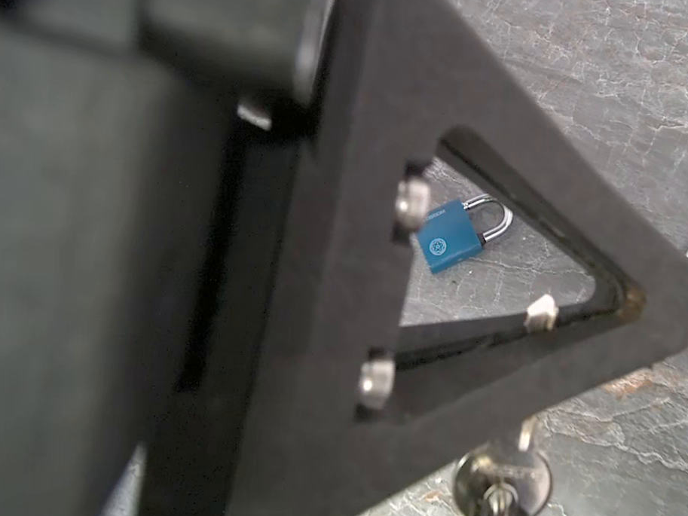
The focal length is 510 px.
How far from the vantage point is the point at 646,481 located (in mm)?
222

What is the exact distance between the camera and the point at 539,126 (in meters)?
0.065

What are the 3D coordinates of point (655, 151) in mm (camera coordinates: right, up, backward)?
(203, 66, -292)

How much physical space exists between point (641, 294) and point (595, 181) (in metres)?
0.023

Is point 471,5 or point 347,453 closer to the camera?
point 347,453

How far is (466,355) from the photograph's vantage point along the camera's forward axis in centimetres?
8.1

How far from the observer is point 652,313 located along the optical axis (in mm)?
80

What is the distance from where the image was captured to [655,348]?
0.267ft

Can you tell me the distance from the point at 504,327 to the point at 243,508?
4.9cm

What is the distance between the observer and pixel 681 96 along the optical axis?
0.302 meters

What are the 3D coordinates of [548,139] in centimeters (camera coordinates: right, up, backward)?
(2.9, 1.6, -6.6)

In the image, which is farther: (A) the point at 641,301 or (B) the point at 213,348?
(A) the point at 641,301

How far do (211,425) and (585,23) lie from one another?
16.00 inches

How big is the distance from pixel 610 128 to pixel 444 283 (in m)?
0.153

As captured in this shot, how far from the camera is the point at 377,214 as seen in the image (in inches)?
2.33

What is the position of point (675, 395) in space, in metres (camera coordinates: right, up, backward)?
(0.172, -0.069, -0.232)

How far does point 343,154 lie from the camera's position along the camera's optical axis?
0.185 ft

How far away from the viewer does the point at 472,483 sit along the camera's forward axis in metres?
0.093

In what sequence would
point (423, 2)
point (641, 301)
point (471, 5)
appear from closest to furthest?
point (423, 2)
point (641, 301)
point (471, 5)

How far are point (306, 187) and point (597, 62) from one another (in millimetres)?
364

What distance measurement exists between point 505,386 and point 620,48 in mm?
361

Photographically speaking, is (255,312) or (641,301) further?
(641,301)

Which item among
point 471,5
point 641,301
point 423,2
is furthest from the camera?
point 471,5
